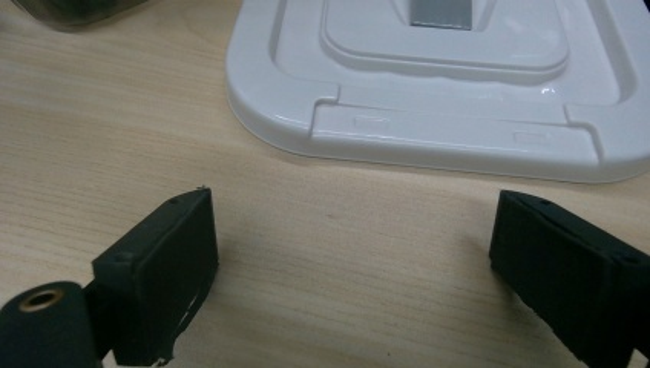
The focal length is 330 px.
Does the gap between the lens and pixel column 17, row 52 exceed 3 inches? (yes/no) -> yes
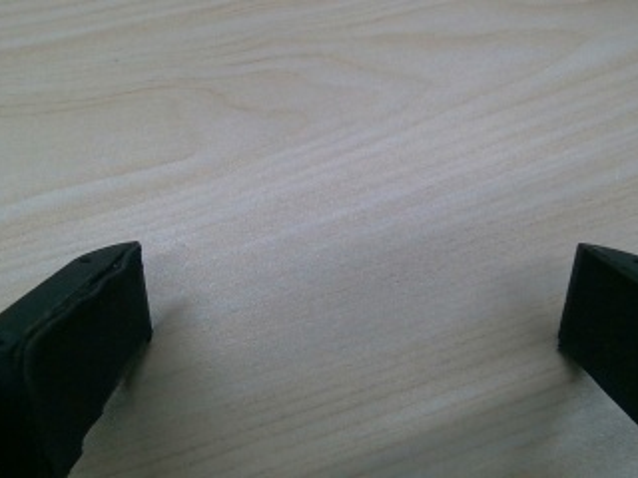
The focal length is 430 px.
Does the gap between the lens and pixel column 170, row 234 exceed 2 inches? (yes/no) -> yes
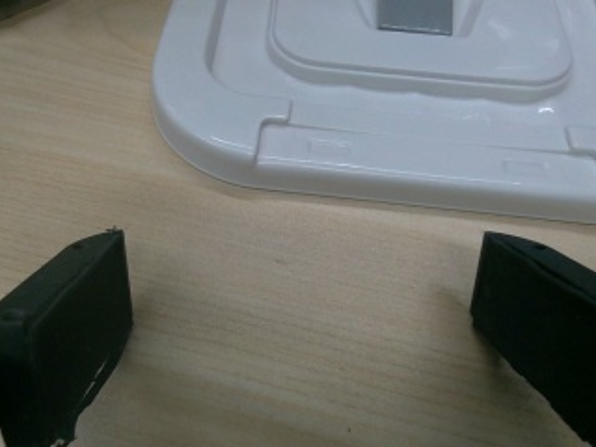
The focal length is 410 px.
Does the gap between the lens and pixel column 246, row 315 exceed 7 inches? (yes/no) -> no
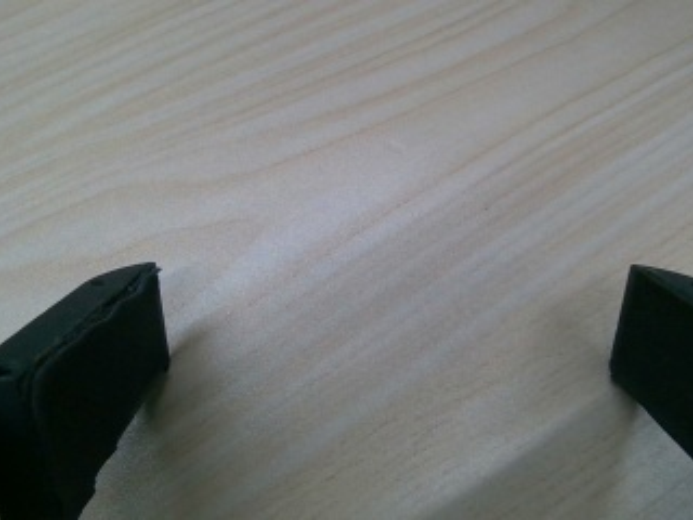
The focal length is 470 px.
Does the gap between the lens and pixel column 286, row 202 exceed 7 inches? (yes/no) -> no
